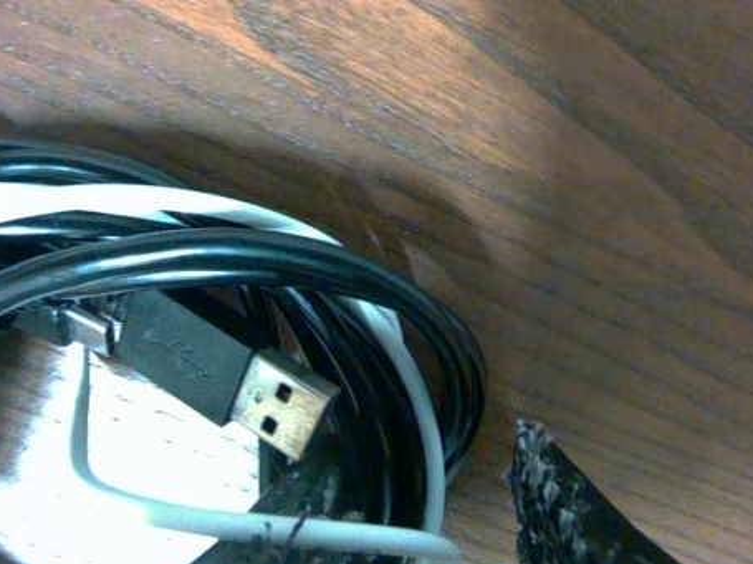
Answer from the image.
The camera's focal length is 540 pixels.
the plug at (262,397) lateral side vs the fingertips = left
the plug at (262,397) vertical displacement from TCP boresight, wrist camera (inches) = 0.8 up
